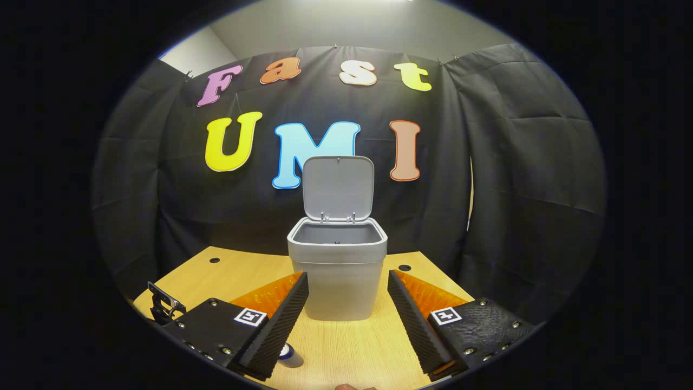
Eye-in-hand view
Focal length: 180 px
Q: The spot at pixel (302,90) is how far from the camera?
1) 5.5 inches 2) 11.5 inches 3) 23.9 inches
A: 3
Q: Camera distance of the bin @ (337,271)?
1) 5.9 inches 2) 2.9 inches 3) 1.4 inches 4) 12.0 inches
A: 4
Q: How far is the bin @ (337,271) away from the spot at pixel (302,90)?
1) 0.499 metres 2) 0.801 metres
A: 2
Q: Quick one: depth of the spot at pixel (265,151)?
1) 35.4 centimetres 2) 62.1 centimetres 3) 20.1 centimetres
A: 2
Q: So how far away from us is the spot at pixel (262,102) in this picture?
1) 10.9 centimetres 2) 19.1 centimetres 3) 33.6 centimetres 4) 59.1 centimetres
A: 4
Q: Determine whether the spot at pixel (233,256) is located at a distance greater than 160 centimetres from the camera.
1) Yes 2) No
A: 2
